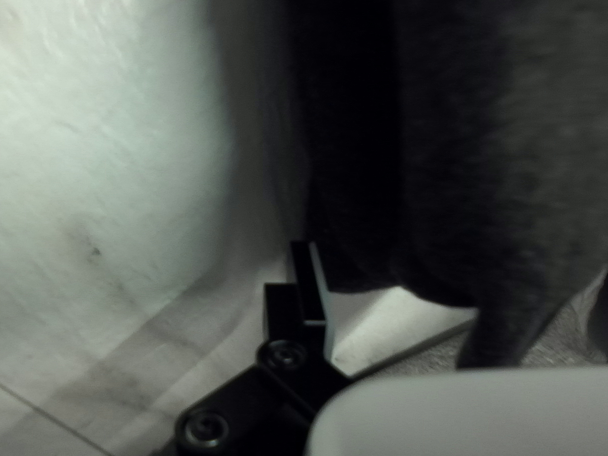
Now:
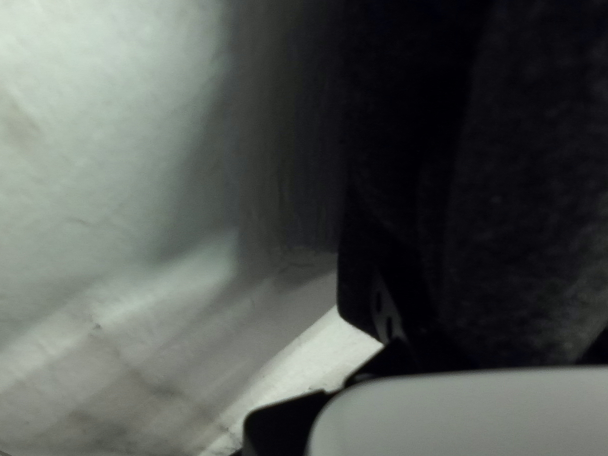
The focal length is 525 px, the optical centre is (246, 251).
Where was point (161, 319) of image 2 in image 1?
[164, 253]
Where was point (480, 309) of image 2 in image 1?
on the gripper
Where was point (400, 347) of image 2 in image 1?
on the gripper
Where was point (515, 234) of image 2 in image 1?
moved
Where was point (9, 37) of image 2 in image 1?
out of view
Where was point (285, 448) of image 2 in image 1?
on the gripper
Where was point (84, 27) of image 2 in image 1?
out of view
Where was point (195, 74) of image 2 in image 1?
out of view
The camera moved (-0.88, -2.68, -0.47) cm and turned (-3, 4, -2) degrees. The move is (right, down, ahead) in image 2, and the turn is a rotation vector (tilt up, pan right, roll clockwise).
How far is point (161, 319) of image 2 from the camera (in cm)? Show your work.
Match in image 1: (164, 253)
Lens distortion: small
Without the rotation = (164, 253) rotated by (3, -4, 2) degrees = (126, 222)
Shift in y = 222 − 319 = -97 px
Pixels from centre = 222 − 251 = -29 px
Depth = (focal length × move down − pixels from centre × move ahead) / shift = (525 × (-2.68) − (-29) × (-0.47)) / (-97) = (-1407 − 13.63) / (-97) = -1420.63 / (-97) = 14.6 cm
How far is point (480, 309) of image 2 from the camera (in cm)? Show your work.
Match in image 1: it moves with the camera, so can't triangulate
Estimated depth ≈ 9.2 cm
